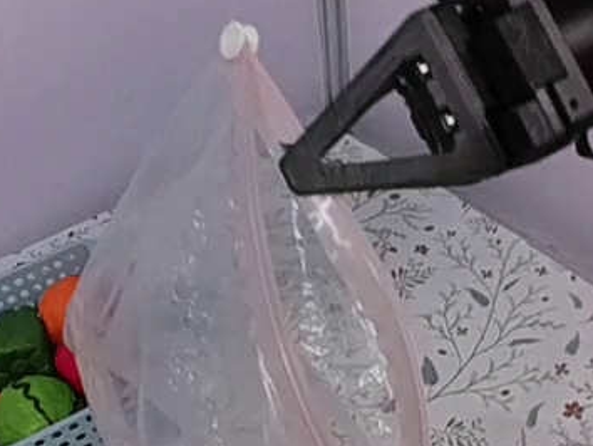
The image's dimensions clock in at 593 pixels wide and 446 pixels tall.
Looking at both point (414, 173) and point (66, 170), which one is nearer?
point (414, 173)

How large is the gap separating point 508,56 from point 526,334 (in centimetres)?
40.1

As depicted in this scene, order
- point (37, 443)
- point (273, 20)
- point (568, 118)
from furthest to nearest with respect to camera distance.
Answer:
point (273, 20)
point (37, 443)
point (568, 118)

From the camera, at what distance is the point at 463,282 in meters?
0.573

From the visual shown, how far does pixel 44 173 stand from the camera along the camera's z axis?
674 millimetres

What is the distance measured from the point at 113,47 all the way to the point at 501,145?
58.4cm

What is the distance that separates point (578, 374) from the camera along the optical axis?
463 millimetres

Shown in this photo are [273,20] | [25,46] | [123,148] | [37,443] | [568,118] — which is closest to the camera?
[568,118]

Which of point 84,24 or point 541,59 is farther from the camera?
point 84,24

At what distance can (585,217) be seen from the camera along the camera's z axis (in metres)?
0.600

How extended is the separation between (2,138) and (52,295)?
9.52 inches

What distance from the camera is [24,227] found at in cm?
68.8

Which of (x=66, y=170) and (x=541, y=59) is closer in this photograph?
(x=541, y=59)

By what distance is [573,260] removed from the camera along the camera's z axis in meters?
0.598

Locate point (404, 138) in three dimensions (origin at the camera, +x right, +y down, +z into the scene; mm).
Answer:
(156, -122, 811)

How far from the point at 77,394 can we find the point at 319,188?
334 millimetres

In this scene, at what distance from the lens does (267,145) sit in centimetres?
22.1

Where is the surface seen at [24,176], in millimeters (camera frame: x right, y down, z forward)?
(-341, -57, 659)

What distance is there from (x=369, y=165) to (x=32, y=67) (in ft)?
1.805

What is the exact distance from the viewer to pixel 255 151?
225mm

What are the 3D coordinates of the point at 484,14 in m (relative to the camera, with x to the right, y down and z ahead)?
(0.066, -0.073, 0.185)

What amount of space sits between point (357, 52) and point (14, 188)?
52.2cm

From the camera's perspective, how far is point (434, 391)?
1.544ft
